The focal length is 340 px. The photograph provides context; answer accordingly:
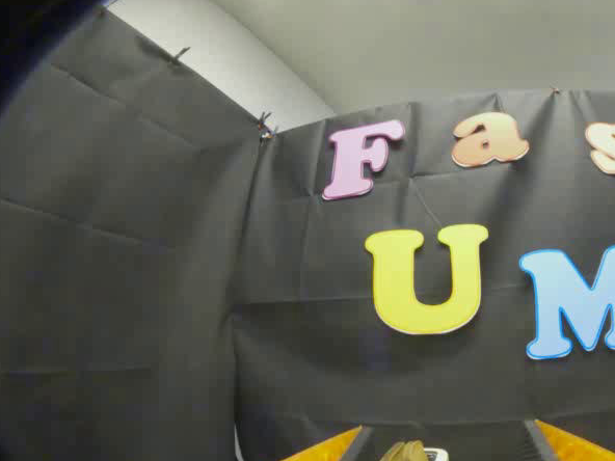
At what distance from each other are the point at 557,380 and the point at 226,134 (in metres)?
1.493

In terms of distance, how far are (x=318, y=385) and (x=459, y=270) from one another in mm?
551

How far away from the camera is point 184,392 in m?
0.899

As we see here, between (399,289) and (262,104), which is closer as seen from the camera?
(399,289)

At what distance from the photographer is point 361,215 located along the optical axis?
1.041m

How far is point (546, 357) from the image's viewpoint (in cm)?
54.2

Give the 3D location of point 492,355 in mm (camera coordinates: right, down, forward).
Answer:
(417, 332, 627)

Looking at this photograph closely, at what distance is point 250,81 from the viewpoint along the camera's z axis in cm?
236.5

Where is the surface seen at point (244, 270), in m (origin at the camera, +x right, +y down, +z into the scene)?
(-0.239, 0.156, 1.221)

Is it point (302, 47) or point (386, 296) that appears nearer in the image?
point (386, 296)

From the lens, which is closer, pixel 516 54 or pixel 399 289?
pixel 399 289

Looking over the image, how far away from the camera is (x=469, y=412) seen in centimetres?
60.2

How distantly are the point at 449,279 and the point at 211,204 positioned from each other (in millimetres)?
892

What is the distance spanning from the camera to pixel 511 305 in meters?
0.651

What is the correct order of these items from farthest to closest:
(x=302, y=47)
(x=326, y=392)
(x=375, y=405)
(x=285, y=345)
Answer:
(x=302, y=47) > (x=285, y=345) > (x=326, y=392) > (x=375, y=405)

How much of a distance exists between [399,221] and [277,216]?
1.624 ft

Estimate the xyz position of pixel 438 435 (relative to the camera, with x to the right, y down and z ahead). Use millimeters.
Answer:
(279, 571, 619)

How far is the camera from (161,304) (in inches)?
37.59

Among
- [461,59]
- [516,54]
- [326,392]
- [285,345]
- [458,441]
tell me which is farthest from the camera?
[461,59]

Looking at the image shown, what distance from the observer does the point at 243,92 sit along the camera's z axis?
2.293 m

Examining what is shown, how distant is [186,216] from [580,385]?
1283 mm

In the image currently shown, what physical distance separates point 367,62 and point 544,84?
58.76 inches

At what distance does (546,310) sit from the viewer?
587 mm
